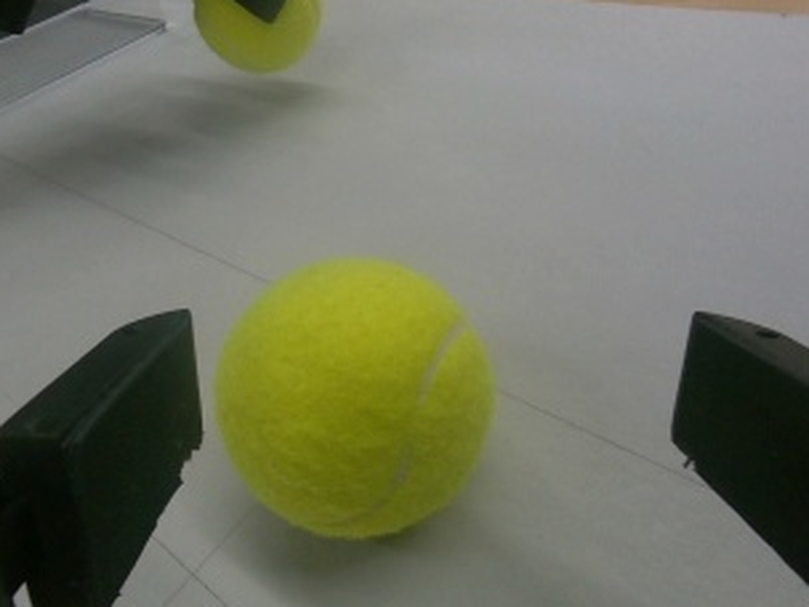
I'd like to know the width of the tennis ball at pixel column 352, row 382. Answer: 6.4 centimeters, roughly.
